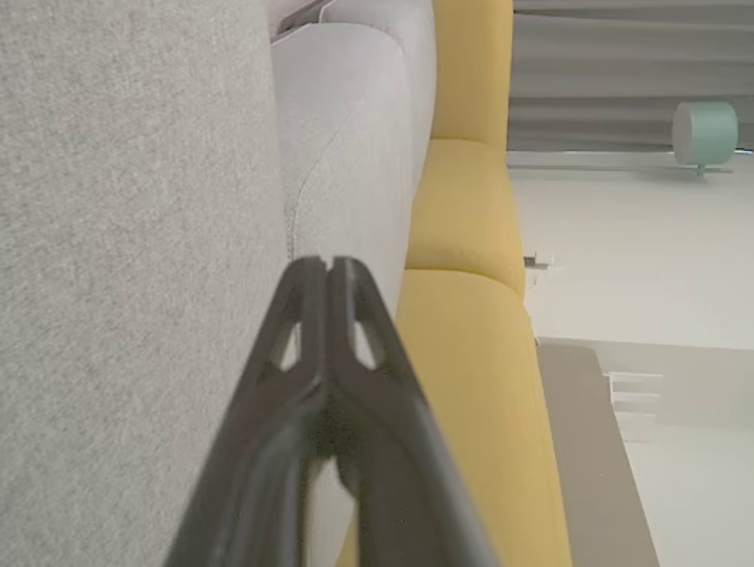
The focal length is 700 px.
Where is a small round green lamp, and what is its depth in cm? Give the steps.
Location: (703, 133)
Edges: (704, 101), (704, 174)
Span in the image = 174 - 101 = 73 px
Real span ≈ 32.4 cm
Depth = focal length * real span / span in the image = 700 * 32.4 / 73 = 310.7 cm
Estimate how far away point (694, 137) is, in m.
3.068
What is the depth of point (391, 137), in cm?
119.4
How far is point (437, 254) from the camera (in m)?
1.876
